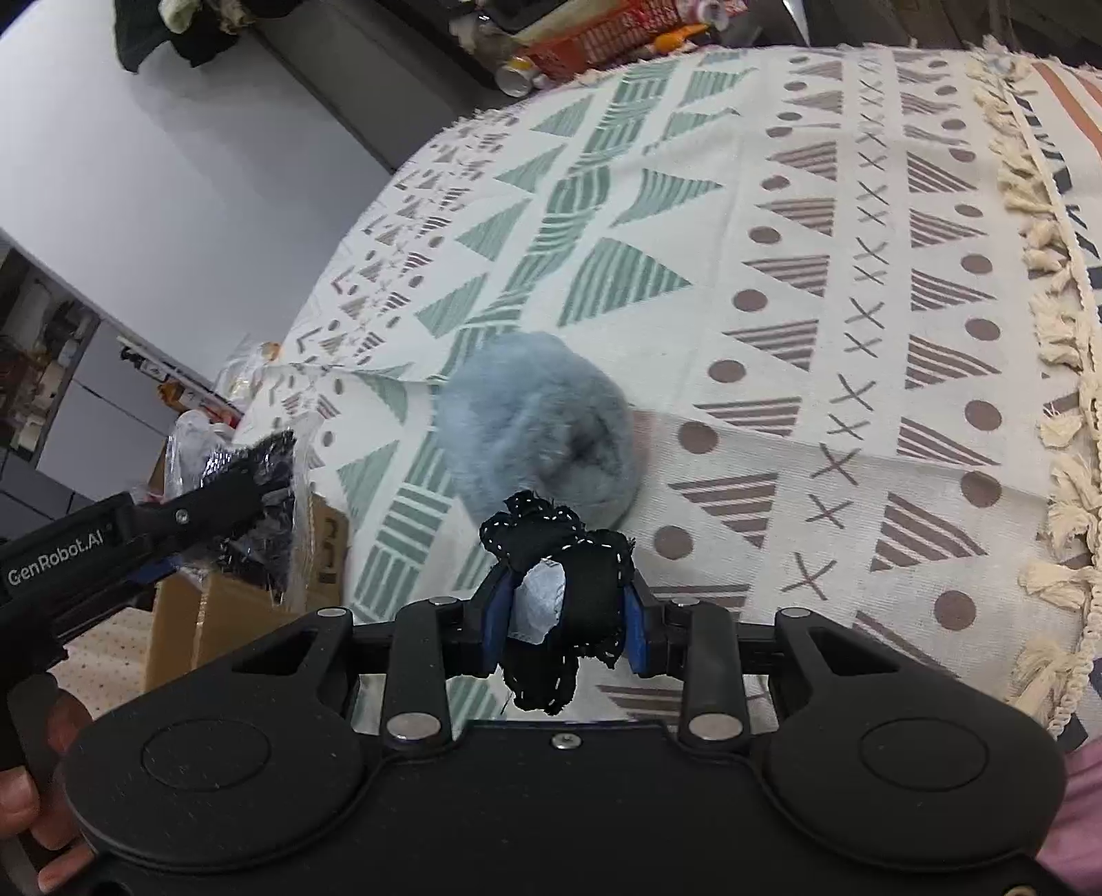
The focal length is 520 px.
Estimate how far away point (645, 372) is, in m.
0.248
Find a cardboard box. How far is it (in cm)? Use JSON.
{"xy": [231, 620], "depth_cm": 22.8}
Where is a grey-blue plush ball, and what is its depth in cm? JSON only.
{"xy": [529, 415], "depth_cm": 17.4}
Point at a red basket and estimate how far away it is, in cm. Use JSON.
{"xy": [583, 47], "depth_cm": 44.5}
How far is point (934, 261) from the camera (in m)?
0.197
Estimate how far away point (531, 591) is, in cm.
12.5
